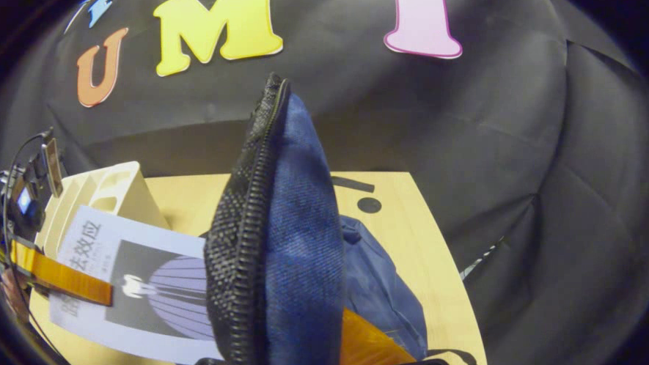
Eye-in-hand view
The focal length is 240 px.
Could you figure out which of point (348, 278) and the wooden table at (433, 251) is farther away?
wooden table at (433, 251)
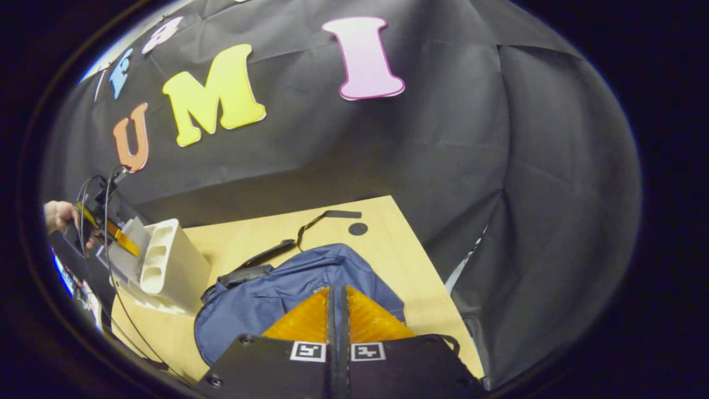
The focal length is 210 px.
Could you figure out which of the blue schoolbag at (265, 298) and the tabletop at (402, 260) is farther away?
tabletop
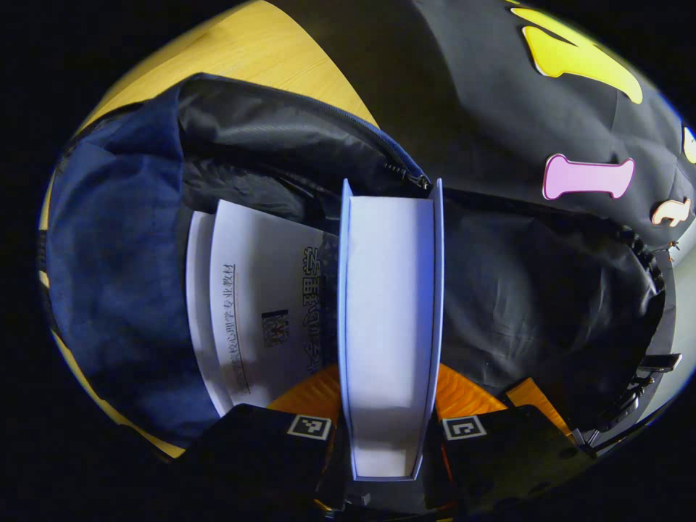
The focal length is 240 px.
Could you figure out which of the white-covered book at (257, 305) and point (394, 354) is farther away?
white-covered book at (257, 305)
